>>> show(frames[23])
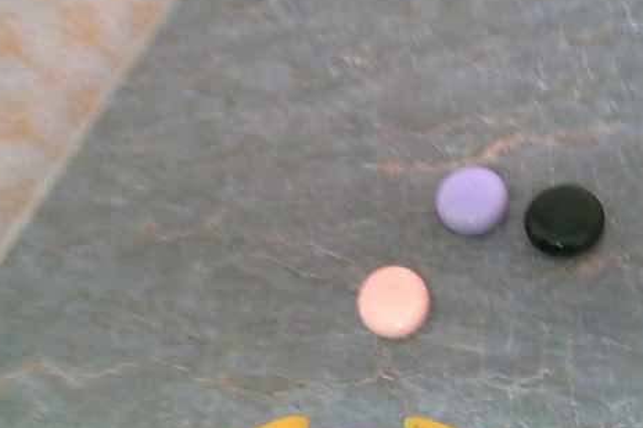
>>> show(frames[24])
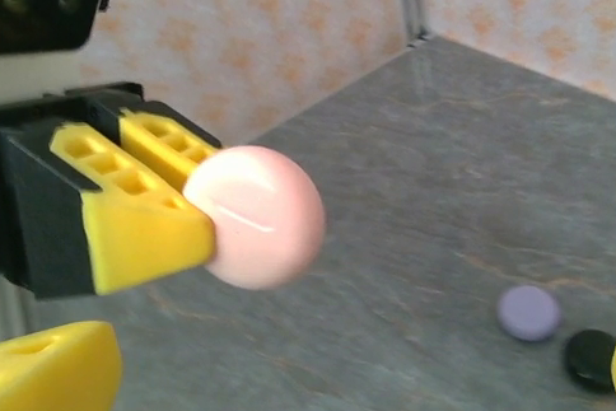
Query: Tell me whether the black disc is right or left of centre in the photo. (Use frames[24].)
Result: right
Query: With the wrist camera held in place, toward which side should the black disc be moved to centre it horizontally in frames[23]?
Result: left
